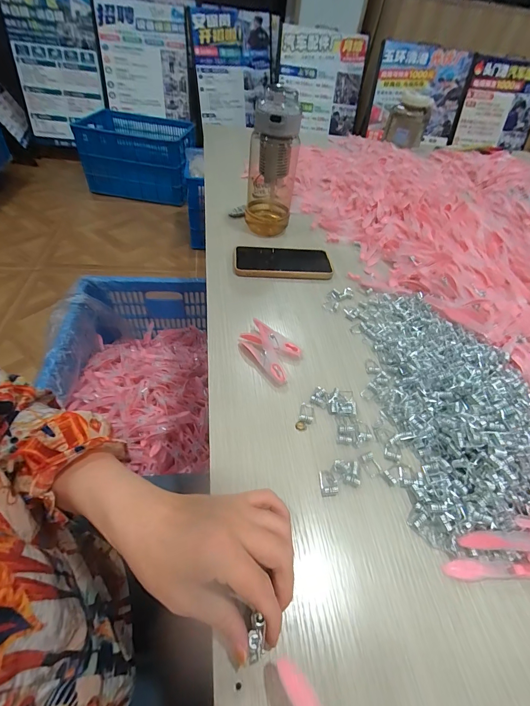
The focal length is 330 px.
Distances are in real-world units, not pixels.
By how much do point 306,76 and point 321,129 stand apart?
305mm

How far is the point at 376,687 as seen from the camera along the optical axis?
0.219 m

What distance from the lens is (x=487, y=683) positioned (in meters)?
0.225

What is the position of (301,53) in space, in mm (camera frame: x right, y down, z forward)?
(234, -1896, 2069)

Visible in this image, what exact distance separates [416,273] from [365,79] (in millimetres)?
2380

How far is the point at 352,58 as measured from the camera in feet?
6.825

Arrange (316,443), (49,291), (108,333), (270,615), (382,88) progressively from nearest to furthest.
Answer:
(270,615)
(316,443)
(108,333)
(49,291)
(382,88)

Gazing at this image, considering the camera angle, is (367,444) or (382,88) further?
(382,88)

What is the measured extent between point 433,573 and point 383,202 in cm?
64.8

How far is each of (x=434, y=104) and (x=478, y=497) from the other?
2.601m

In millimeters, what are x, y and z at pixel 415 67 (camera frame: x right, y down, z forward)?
(911, -1729, 1980)

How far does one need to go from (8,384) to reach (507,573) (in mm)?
466

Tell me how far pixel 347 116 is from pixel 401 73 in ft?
1.211

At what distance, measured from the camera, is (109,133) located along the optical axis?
82.32 inches

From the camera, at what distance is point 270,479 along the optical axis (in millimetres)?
307

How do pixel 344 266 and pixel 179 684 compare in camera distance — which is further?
pixel 344 266

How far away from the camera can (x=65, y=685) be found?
0.243 m

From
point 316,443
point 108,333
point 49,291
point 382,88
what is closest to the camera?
point 316,443

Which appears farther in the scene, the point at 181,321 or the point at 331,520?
the point at 181,321

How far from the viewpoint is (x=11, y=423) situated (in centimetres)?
29.6

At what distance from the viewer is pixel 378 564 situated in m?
0.267

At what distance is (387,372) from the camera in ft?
1.318

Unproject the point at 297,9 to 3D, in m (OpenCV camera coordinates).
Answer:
(0.175, -1.844, 1.750)
